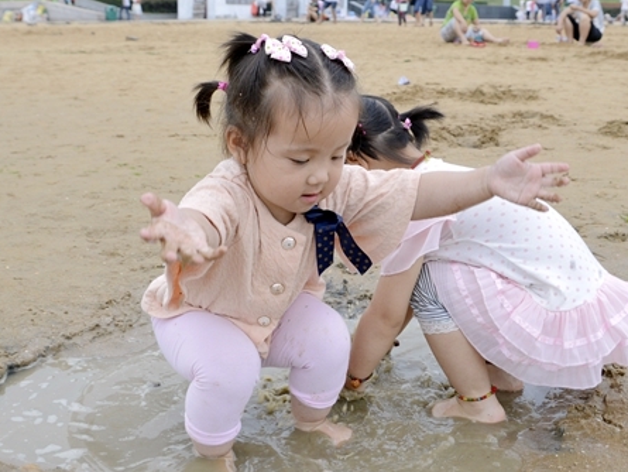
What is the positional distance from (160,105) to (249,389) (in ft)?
20.8

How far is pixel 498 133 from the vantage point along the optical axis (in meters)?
6.56

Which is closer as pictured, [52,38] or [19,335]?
[19,335]

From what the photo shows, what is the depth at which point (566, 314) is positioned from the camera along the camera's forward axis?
8.26 ft

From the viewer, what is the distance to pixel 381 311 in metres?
2.69

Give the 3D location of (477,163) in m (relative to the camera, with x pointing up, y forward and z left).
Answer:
(0.48, 5.62, -1.07)

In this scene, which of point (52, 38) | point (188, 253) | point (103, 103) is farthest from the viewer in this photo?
point (52, 38)

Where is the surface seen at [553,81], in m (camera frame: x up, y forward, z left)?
(1.72, 9.46, -2.66)

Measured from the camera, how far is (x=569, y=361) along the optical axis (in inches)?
98.2

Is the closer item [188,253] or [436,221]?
[188,253]

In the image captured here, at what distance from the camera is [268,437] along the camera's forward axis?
2544mm

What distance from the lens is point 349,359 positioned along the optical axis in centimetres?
271

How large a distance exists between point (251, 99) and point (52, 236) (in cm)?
231

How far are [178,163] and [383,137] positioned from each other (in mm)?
3192

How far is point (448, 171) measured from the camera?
7.90 ft

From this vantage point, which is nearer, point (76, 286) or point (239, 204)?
point (239, 204)

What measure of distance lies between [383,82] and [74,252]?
6.35 metres

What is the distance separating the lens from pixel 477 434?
2478mm

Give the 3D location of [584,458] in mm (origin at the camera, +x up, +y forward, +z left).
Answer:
(-581, 2288, -711)

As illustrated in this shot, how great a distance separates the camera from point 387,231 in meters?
2.37

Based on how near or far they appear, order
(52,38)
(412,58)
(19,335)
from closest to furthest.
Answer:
1. (19,335)
2. (412,58)
3. (52,38)

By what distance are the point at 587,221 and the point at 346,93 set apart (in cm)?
265

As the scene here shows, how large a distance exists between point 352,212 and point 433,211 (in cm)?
22
